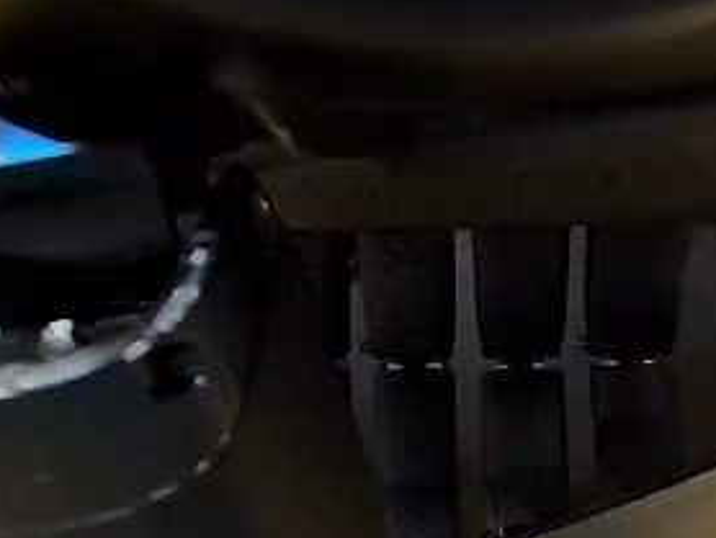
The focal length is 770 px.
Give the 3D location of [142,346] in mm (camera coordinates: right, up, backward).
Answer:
(-14, -5, -54)

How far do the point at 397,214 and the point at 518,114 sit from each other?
0.060ft

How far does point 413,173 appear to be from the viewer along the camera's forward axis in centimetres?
6.6

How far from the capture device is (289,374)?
0.062 meters

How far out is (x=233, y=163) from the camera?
0.065 meters

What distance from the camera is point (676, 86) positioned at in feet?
0.179

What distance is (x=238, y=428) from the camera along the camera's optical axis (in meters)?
0.057

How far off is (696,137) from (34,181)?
0.157 feet

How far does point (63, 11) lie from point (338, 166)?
22mm

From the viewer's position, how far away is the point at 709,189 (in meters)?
0.068

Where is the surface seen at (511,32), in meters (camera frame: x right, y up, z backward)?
(0.010, 0.015, -0.052)

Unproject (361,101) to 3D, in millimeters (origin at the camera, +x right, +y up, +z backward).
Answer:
(0, 12, -58)

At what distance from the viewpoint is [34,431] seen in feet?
0.177

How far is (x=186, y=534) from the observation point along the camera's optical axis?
5.7cm

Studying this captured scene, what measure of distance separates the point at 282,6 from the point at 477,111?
1.6cm

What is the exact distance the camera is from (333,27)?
0.052 meters
